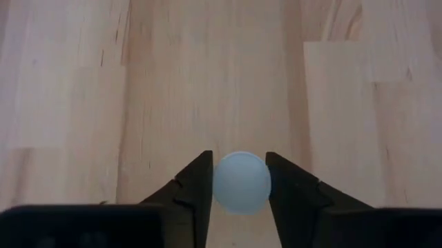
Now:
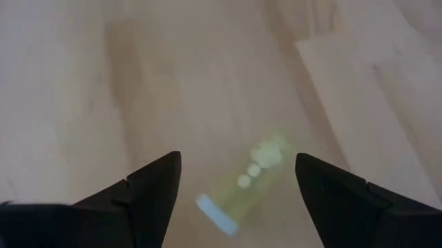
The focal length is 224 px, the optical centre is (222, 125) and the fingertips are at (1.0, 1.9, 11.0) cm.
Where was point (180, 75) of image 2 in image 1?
[187, 48]
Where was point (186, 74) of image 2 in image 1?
[193, 49]
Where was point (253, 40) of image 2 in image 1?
[263, 31]
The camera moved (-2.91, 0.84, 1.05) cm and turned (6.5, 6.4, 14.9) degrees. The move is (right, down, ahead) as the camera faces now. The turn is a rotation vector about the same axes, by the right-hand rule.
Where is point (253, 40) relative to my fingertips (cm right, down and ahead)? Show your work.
Match in image 1: (263, 31)
Lens distortion: small
Corrected for the turn = (263, 31) rotated by (-6.5, -6.4, -14.9) degrees = (216, 56)
Shift in x = 216 - 253 = -37 px
Pixels from centre = 216 - 222 = -6 px
Depth = (focal length · move right - pixels from centre · move ahead) / shift = (224 · (-2.91) - (-6) · 1.05) / (-37) = (-651.84 - (-6.3)) / (-37) = -645.54 / (-37) = 17.4 cm
Right of the camera = (x - centre x) · depth / focal length = (253 - 222) · 17.4 / 224 = 2.4 cm
Down from the camera = (y - centre y) · depth / focal length = (40 - 125) · 17.4 / 224 = -6.6 cm
Offset = (right, down, depth) - fingertips = (2.4, -6.6, 17.4) - (1.0, 1.9, 11.0) = (1.4, -8.5, 6.4) cm
If I closed now, would that point be between the fingertips? no
